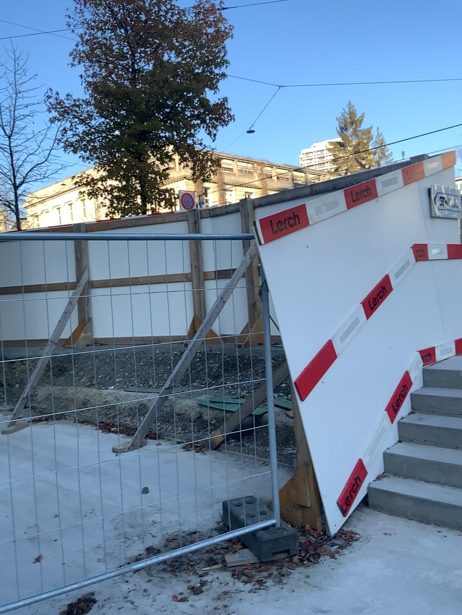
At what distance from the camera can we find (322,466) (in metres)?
3.44

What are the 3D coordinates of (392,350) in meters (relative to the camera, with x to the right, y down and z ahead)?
(1.38, 0.43, 4.36)

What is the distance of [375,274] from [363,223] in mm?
432

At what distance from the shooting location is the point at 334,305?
145 inches

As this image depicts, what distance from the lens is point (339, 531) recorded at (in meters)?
3.33

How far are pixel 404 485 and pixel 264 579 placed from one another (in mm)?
1276

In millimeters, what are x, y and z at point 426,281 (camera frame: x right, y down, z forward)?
(1816, -183, 4746)

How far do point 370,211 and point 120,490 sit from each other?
3.14 m

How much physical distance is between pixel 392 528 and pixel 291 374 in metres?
1.28

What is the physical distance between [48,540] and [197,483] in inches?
52.3

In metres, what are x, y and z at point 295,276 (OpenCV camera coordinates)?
(0.43, -0.16, 3.31)

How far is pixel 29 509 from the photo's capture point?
4.02 meters

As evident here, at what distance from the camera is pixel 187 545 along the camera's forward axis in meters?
2.98

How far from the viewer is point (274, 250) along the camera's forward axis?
3.14 meters

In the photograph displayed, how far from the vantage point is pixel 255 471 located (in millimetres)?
4664

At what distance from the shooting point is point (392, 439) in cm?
406

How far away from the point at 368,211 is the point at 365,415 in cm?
161

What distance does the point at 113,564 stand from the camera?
319 centimetres
